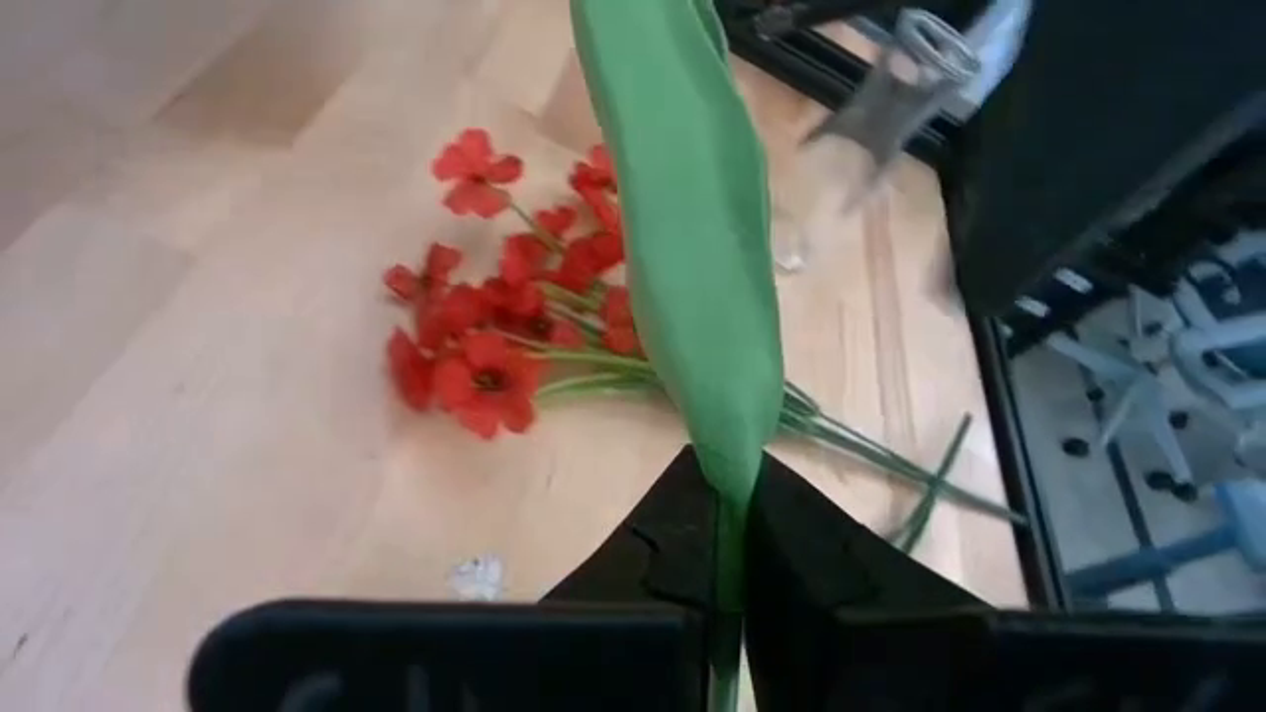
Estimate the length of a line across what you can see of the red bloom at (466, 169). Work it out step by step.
Physical size ≈ 3.3 cm
Opposite edges: (444, 151), (507, 202)
Size in the image = sqrt((507 - 444)^2 + (202 - 151)^2) = 81 px
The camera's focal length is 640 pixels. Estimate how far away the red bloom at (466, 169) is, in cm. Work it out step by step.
Distance from the camera = focal length * physical size / size in the image = 640 * 3.3 / 81 = 26.1 cm
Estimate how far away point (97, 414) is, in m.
0.201
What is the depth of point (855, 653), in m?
0.049
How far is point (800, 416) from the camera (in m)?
0.317
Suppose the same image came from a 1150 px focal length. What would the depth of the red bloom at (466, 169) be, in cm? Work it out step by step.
Distance from the camera = focal length * physical size / size in the image = 1150 * 3.3 / 81 = 46.9 cm
